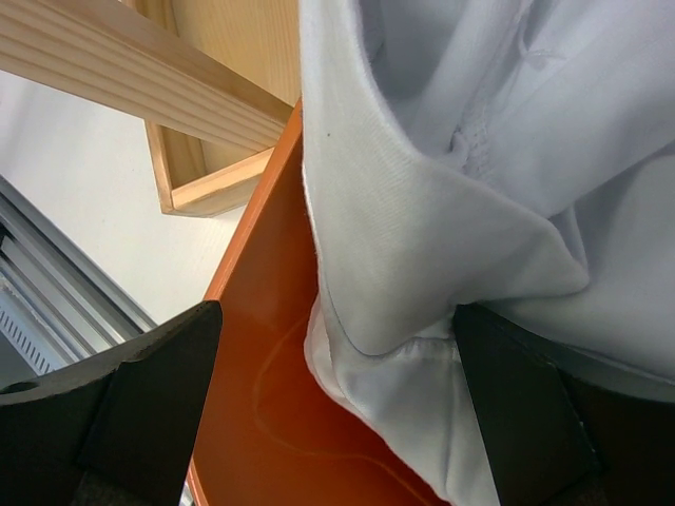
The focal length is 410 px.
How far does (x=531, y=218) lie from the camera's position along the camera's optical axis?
98 millimetres

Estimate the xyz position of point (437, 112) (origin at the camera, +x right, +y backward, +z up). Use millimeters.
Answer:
(25, -106, 37)

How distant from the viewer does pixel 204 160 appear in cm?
37.2

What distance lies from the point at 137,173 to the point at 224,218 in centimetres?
12.2

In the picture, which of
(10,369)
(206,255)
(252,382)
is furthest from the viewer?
(10,369)

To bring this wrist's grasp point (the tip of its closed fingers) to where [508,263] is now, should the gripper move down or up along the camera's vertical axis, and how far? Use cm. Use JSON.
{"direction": "up", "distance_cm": 1.8}

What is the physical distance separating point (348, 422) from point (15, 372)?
0.501 m

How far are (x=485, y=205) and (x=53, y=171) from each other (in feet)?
1.769

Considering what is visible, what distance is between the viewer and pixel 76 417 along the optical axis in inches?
2.73

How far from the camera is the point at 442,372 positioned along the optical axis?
0.451 ft

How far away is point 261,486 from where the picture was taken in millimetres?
189

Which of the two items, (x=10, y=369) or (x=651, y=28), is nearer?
(x=651, y=28)

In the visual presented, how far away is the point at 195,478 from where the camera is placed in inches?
6.71

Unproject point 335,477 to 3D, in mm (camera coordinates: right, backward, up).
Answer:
(-3, -218, -116)

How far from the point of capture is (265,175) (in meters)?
0.155

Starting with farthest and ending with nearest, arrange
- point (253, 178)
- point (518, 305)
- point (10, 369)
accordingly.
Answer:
1. point (10, 369)
2. point (253, 178)
3. point (518, 305)

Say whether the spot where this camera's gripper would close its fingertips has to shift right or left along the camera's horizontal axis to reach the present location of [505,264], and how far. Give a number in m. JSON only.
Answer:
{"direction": "right", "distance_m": 0.046}

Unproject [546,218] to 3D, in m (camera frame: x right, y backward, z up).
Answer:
(0.054, -0.108, 0.010)

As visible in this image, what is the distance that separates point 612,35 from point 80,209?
506 millimetres

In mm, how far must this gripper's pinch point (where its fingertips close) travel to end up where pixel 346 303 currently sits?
19

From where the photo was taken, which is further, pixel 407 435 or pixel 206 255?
pixel 206 255

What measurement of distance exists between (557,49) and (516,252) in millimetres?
53

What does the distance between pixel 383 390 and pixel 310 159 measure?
0.256 feet

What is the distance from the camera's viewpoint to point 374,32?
106 millimetres

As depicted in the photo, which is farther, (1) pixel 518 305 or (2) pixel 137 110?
(2) pixel 137 110

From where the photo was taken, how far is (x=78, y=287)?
463 millimetres

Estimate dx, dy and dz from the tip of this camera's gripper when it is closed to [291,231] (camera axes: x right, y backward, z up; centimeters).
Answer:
(-2.0, -2.7, 3.1)
